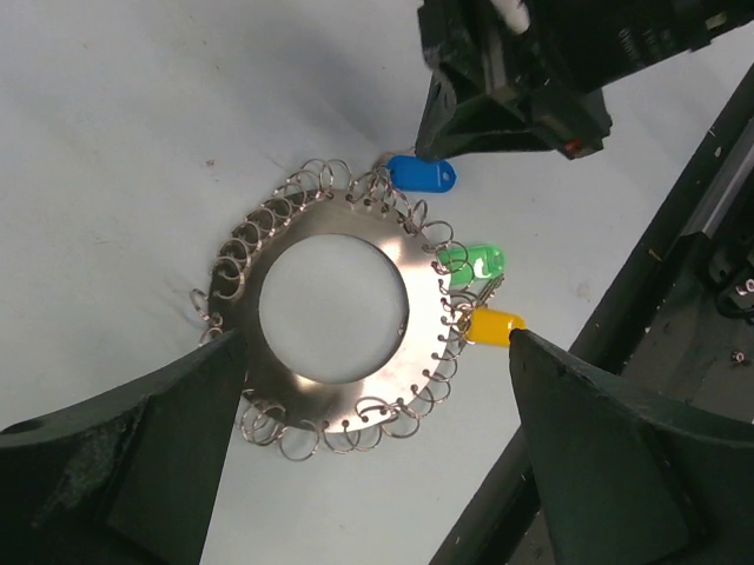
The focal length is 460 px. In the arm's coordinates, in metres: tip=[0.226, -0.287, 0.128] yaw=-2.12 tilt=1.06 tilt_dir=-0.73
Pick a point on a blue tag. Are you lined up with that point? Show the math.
Blue tag: pixel (415, 175)
Where the gripper would land if lowered vertically: (317, 346)
Offset right in the picture ~ 0.059 m
Offset up in the picture ~ 0.105 m
Picture right, in the arm's axes = (cos(yaw), sin(yaw)) = (cos(-2.12), sin(-2.12)) = (-0.522, -0.853)
Picture up, in the arm's axes = (-sin(yaw), cos(yaw)) = (0.853, -0.522)
Move = offset right * picture right + offset up * picture up = 0.059 * (-0.522, -0.853) + 0.105 * (0.853, -0.522) = (0.059, -0.105) m
Goal = tip + move = (0.226, -0.287) + (0.059, -0.105) = (0.285, -0.392) m
Distance to move = sqrt(0.059**2 + (-0.105)**2) = 0.120 m
Lined up (within 0.02 m)? 0.120 >= 0.02, so no
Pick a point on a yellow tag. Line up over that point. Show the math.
Yellow tag: pixel (490, 328)
Where the gripper would land if lowered vertically: (317, 346)
Offset right in the picture ~ 0.109 m
Offset up in the picture ~ 0.011 m
Picture right, in the arm's axes = (cos(yaw), sin(yaw)) = (cos(-2.12), sin(-2.12)) = (-0.522, -0.853)
Picture up, in the arm's axes = (-sin(yaw), cos(yaw)) = (0.853, -0.522)
Move = offset right * picture right + offset up * picture up = 0.109 * (-0.522, -0.853) + 0.011 * (0.853, -0.522) = (-0.048, -0.099) m
Goal = tip + move = (0.226, -0.287) + (-0.048, -0.099) = (0.178, -0.386) m
Distance to move = sqrt((-0.048)**2 + (-0.099)**2) = 0.110 m
Lined up to begin with (within 0.02 m)? 0.110 >= 0.02, so no
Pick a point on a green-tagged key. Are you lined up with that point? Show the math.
Green-tagged key: pixel (485, 259)
Where the gripper would land if lowered vertically: (317, 346)
Offset right in the picture ~ 0.108 m
Offset up in the picture ~ 0.055 m
Picture right, in the arm's axes = (cos(yaw), sin(yaw)) = (cos(-2.12), sin(-2.12)) = (-0.522, -0.853)
Picture up, in the arm's axes = (-sin(yaw), cos(yaw)) = (0.853, -0.522)
Move = offset right * picture right + offset up * picture up = 0.108 * (-0.522, -0.853) + 0.055 * (0.853, -0.522) = (-0.009, -0.121) m
Goal = tip + move = (0.226, -0.287) + (-0.009, -0.121) = (0.217, -0.408) m
Distance to move = sqrt((-0.009)**2 + (-0.121)**2) = 0.121 m
Lined up (within 0.02 m)? 0.121 >= 0.02, so no
